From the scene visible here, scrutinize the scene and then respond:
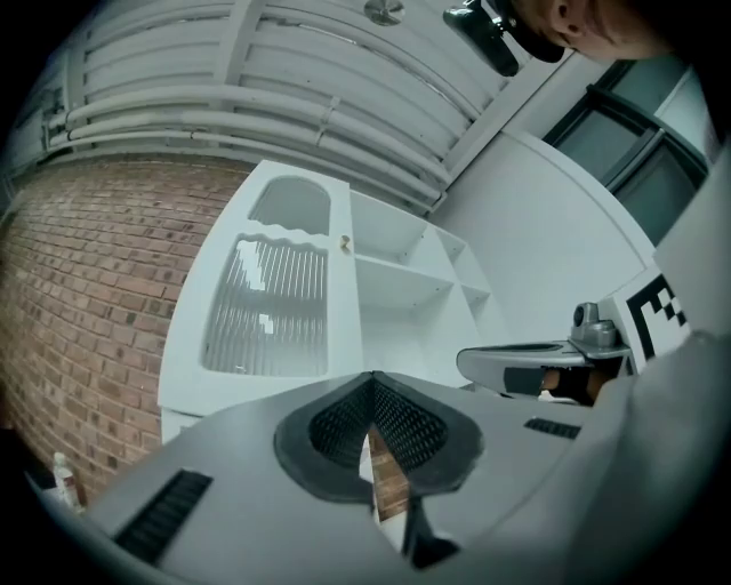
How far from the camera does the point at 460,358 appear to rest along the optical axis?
128 millimetres

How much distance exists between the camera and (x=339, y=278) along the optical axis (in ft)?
1.07

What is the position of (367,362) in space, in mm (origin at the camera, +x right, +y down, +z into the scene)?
(-3, 231, 522)

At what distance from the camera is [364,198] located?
0.58 m

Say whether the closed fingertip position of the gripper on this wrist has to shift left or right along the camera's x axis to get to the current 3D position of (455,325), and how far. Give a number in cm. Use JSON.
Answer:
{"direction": "right", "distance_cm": 28.1}

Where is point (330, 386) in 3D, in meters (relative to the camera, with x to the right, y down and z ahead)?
(-0.021, 0.054, 0.088)

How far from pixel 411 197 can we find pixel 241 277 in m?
1.31

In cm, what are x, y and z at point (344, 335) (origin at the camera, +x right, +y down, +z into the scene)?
(-3.8, 7.4, 27.3)

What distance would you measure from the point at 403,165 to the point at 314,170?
79.6 cm

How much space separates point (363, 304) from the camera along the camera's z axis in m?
0.61

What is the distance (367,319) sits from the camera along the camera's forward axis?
0.60 meters

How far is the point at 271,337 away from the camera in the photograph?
23.1 cm

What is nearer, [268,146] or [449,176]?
[268,146]

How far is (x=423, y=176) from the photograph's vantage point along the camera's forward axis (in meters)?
1.22

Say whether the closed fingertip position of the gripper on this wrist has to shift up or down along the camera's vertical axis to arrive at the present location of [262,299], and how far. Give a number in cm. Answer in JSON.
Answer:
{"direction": "up", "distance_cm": 3.8}

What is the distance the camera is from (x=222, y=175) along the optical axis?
2.234ft

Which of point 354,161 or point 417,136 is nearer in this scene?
point 354,161

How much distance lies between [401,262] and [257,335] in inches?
28.69

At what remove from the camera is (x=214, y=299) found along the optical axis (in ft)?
0.67

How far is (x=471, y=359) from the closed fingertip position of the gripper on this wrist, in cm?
7.3

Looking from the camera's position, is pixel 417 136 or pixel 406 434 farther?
pixel 417 136

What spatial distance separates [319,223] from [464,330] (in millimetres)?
526

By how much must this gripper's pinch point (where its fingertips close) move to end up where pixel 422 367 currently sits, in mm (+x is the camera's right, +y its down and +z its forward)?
(196, 239, 494)

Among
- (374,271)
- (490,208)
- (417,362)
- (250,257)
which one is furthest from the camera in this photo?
(490,208)

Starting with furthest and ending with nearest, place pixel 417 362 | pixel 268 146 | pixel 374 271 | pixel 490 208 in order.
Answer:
pixel 490 208 > pixel 268 146 > pixel 417 362 > pixel 374 271

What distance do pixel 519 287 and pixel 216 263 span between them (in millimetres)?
1243

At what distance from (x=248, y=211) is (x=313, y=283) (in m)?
0.21
